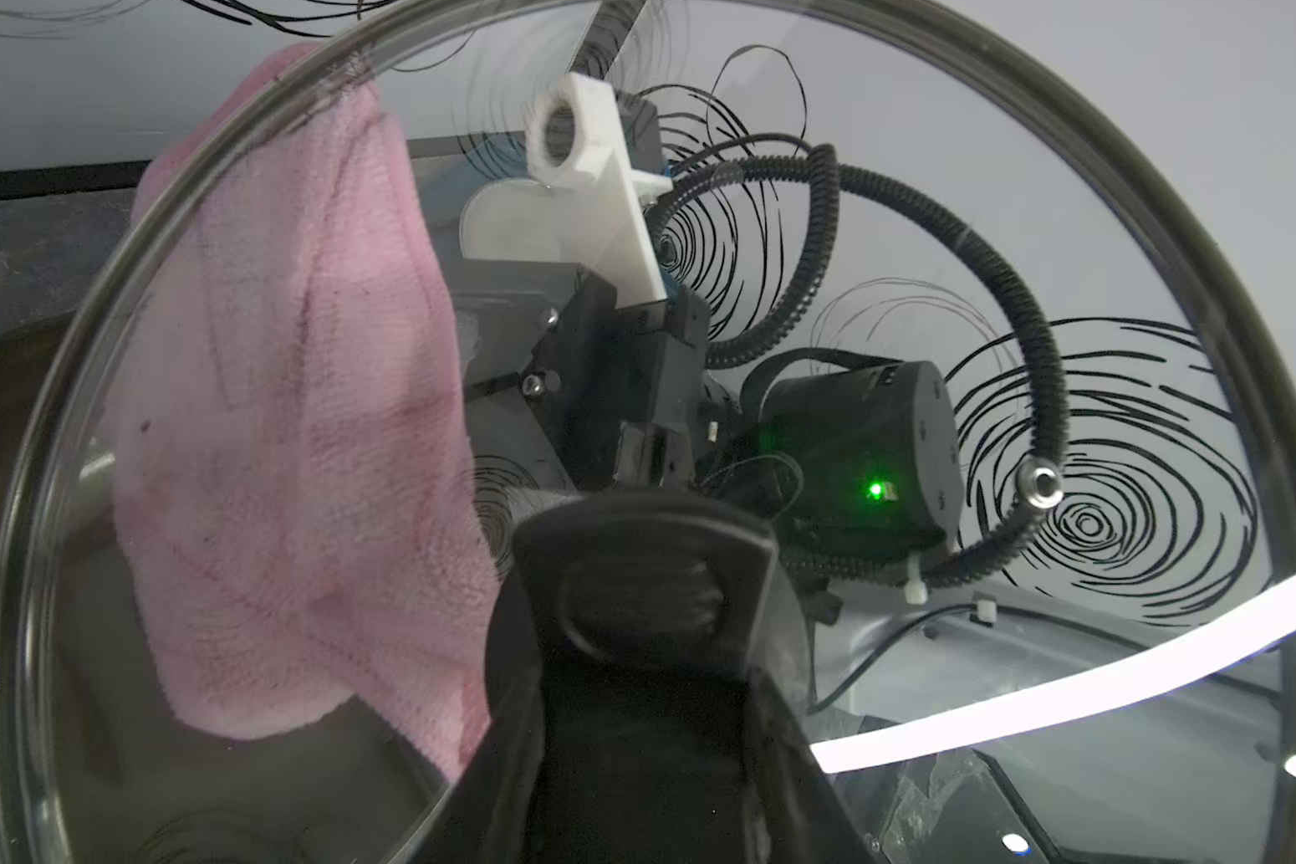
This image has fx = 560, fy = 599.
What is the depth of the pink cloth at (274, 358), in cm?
13.6
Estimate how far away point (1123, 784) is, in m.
0.19
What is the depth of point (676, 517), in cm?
8.4
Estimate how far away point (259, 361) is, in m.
0.14
